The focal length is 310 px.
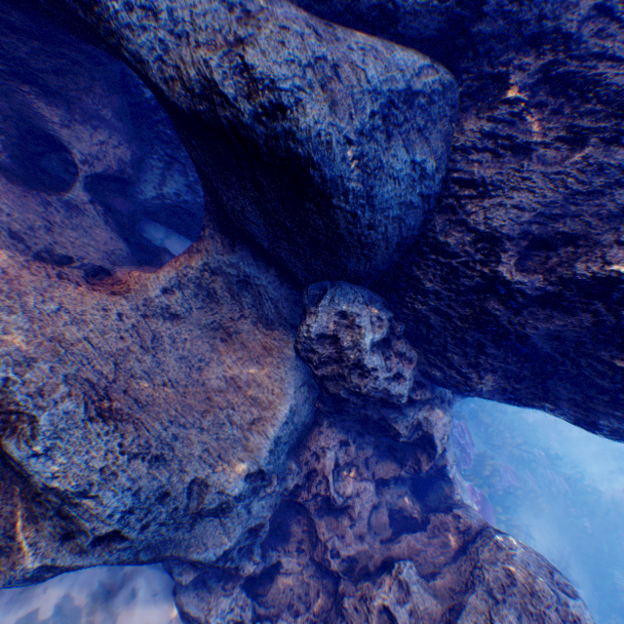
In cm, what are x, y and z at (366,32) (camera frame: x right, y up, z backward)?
(45, 234, -261)

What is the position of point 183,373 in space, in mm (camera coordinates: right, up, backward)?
(-1403, -677, -3414)

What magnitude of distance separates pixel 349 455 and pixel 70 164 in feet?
16.6

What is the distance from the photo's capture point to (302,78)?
6.93ft

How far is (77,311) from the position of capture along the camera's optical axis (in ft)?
9.84

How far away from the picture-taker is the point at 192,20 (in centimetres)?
210

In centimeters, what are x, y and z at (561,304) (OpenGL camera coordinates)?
(204, 6, -255)

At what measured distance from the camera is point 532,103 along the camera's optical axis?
2471 millimetres

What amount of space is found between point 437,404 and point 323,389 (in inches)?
61.5

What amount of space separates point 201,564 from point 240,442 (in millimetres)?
1247

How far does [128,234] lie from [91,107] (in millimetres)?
1503

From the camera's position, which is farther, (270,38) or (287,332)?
(287,332)

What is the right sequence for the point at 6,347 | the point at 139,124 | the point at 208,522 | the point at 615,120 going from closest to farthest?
1. the point at 615,120
2. the point at 6,347
3. the point at 208,522
4. the point at 139,124

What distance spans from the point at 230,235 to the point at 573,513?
16825 millimetres

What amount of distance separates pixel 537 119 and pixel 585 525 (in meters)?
16.2

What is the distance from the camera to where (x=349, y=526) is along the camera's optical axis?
3990mm

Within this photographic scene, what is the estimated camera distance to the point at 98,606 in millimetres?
3432

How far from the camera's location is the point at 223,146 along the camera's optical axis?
2.43m

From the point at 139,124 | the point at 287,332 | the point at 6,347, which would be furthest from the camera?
the point at 139,124

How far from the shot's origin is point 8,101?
3.25m

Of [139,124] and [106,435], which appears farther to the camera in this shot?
[139,124]

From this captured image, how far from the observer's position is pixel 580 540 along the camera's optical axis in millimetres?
12156

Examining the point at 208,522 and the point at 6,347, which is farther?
the point at 208,522
